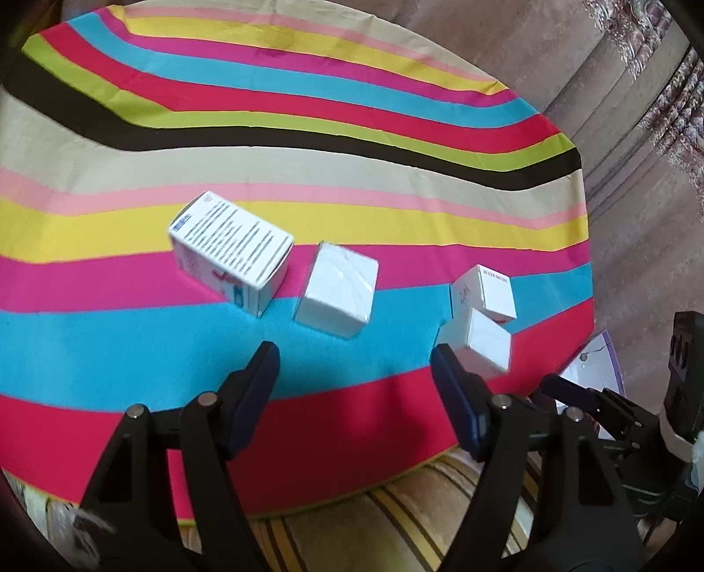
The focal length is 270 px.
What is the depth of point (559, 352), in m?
0.26
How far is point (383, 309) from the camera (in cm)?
19.6
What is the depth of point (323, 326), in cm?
16.3
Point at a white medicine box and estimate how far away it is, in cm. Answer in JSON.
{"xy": [335, 300], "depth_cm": 14.7}
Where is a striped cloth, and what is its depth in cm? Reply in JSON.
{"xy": [321, 116], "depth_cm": 31.6}
